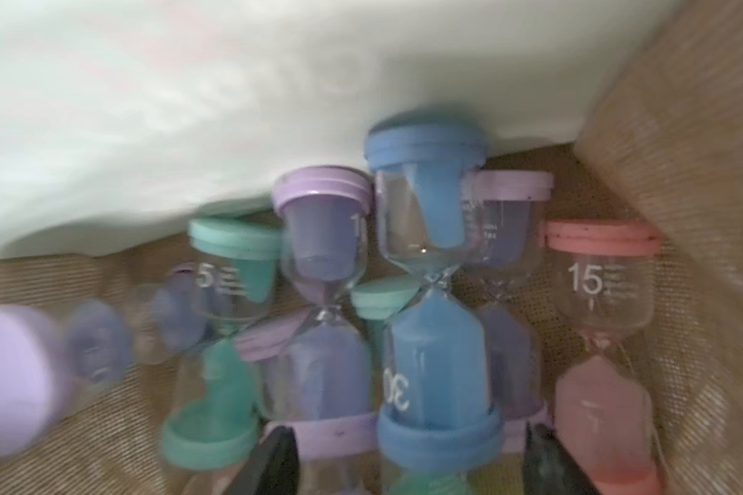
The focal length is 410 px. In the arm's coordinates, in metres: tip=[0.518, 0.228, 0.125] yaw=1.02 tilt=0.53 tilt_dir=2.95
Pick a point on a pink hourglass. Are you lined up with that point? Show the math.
Pink hourglass: at (602, 275)
Spot straight below the gripper: (428, 397)
Gap right in the picture ≈ 0.058 m
Gap up in the picture ≈ 0.033 m
Picture right, in the arm's axes = (cos(yaw), sin(yaw)) = (cos(1.02), sin(1.02)) = (0.523, 0.852)
Picture up, in the arm's axes = (-sin(yaw), cos(yaw)) = (-0.852, 0.523)
Move = gap right × picture right + gap up × picture up = 0.058 × (0.523, 0.852) + 0.033 × (-0.852, 0.523) = (0.002, 0.067) m
Goal = tip + move = (0.518, 0.228) + (0.002, 0.067) = (0.520, 0.295) m
Distance to move = √(0.002² + 0.067²) = 0.067 m
Lined up (within 0.02 m)? 0.067 ≥ 0.02, so no
